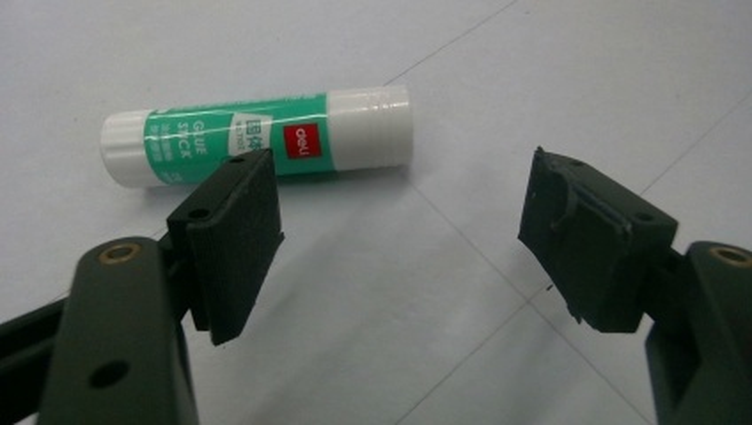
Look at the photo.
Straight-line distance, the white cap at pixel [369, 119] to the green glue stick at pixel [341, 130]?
0.9 centimetres
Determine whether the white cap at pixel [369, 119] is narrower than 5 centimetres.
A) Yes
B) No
A)
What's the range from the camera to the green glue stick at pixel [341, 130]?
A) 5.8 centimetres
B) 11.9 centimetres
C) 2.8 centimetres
B)
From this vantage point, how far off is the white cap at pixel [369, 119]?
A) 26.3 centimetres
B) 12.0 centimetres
B)
